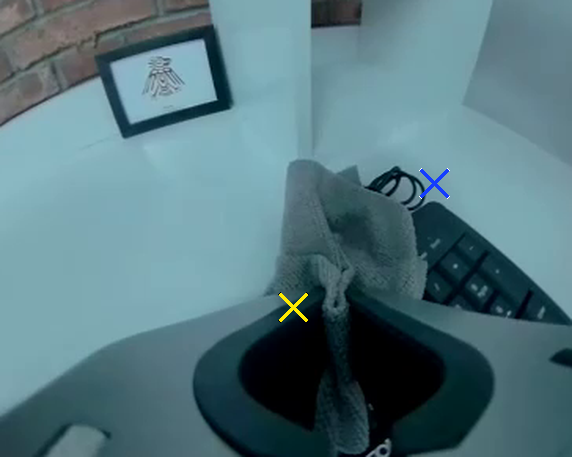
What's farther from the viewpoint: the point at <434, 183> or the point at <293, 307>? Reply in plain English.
That would be the point at <434, 183>.
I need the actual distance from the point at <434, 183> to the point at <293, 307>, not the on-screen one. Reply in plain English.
Around 17.3cm.
